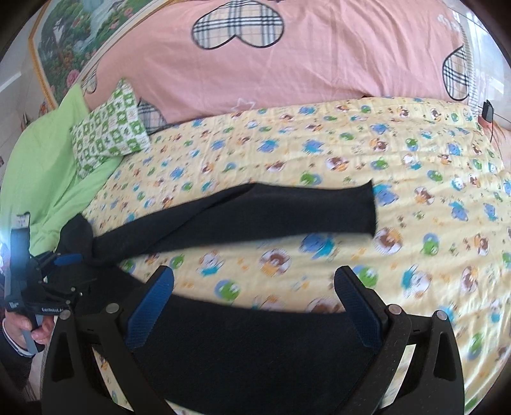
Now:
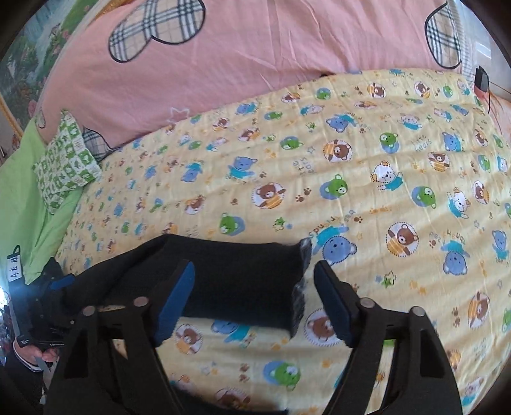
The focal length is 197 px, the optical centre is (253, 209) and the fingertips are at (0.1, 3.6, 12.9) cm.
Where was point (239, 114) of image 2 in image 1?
[301, 113]
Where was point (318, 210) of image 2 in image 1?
[372, 174]
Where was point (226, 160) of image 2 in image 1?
[299, 141]
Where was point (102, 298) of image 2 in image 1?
[156, 243]
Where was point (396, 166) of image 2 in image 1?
[417, 157]
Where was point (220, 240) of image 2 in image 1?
[304, 187]
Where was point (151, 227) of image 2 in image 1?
[224, 183]
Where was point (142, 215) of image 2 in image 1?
[211, 176]
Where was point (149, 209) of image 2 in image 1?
[220, 171]
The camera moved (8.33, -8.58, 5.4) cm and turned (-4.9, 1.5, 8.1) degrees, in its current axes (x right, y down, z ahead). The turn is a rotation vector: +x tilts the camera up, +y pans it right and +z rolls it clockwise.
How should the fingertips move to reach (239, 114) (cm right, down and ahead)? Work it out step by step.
In image 1: (301, 113)
Lens distortion: too large to triangulate
Depth by eye ≈ 29.4 cm
Right of the camera ≈ -2.3 cm
Down from the camera ≈ -15.6 cm
From the fingertips = (right, down, depth) - fingertips = (-2.3, -15.6, 29.4) - (0.1, 3.6, 12.9) = (-2.4, -19.2, 16.5) cm
Between the fingers? no
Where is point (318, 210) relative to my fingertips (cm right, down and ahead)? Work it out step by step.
In image 1: (372, 174)
Lens distortion: too large to triangulate
Depth by eye ≈ 16.6 cm
Right of the camera ≈ 5.7 cm
Down from the camera ≈ 0.1 cm
From the fingertips = (right, down, depth) - fingertips = (5.7, 0.1, 16.6) - (0.1, 3.6, 12.9) = (5.6, -3.5, 3.7) cm
Between the fingers? no
